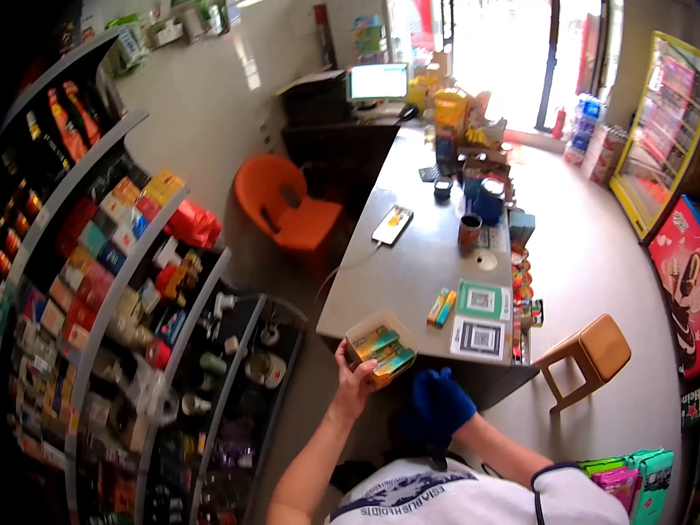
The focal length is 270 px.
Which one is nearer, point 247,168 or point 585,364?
point 585,364

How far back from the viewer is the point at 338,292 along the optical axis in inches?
27.85

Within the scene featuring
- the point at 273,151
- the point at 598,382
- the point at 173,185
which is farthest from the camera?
the point at 273,151

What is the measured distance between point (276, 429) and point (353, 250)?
95.6 cm

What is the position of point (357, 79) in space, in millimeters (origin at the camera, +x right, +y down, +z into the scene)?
(8, -1028, 1263)

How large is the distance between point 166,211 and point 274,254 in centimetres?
98.5

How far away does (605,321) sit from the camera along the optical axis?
73.8 cm

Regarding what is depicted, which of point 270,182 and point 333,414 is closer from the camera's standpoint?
point 333,414

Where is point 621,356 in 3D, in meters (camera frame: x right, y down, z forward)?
(1.107, 0.376, 0.626)

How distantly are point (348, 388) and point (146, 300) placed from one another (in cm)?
70.9

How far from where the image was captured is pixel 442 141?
93.1 centimetres

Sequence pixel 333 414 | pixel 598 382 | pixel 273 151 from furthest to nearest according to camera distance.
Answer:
pixel 273 151, pixel 598 382, pixel 333 414

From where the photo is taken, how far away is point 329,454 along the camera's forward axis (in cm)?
34.2

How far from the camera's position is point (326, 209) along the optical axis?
1429 millimetres

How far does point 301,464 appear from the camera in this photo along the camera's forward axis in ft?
1.045

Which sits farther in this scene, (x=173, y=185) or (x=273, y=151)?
(x=273, y=151)

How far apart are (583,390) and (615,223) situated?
1646 mm

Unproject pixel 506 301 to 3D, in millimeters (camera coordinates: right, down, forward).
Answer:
(399, 96, 605)

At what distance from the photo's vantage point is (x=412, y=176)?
95.6 cm

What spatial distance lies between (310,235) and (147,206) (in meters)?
0.856

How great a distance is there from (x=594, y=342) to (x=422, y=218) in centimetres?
88.7

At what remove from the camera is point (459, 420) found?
1.192ft

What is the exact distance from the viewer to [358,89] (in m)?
1.282
